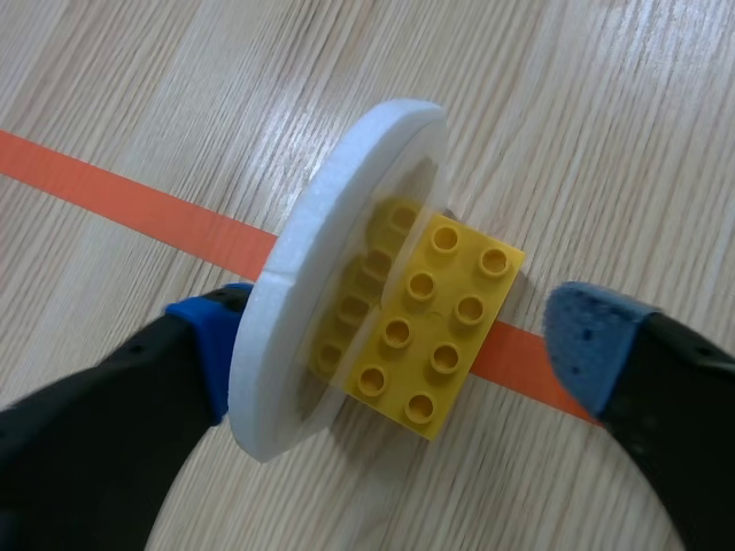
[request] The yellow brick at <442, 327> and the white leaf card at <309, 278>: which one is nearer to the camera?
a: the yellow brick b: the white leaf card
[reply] b
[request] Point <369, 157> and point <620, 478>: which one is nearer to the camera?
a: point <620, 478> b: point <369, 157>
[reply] b
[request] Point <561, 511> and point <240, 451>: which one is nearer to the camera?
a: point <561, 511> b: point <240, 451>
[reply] a
